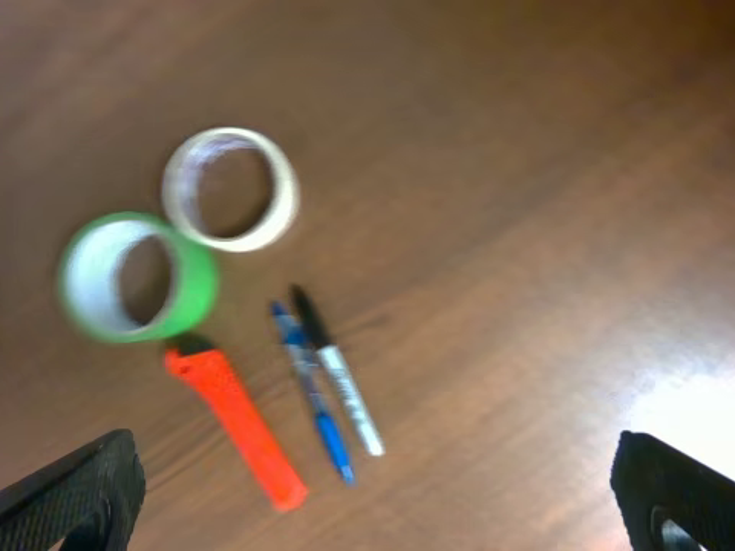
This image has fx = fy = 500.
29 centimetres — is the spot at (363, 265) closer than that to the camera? nope
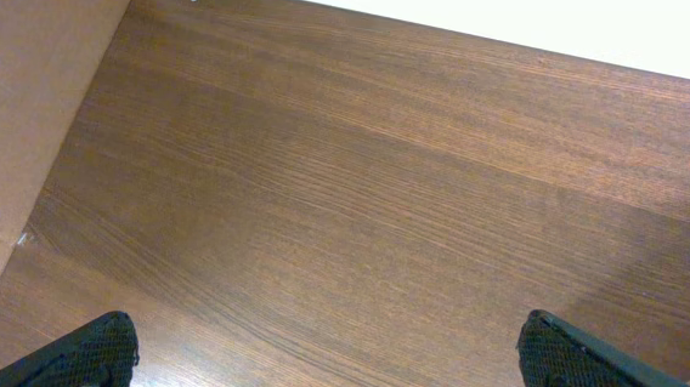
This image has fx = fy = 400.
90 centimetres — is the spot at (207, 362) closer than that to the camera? yep
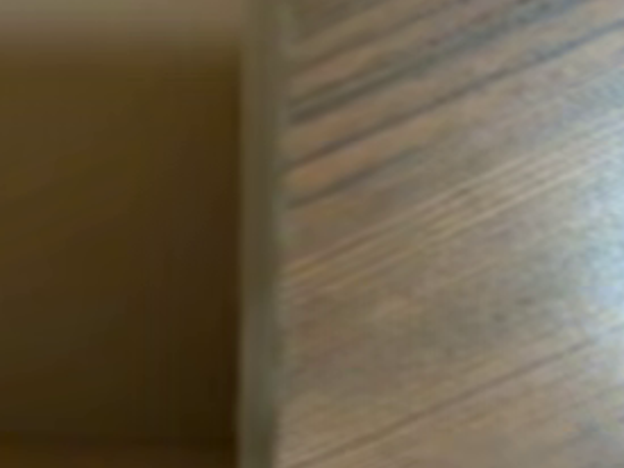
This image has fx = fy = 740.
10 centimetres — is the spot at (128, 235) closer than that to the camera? nope
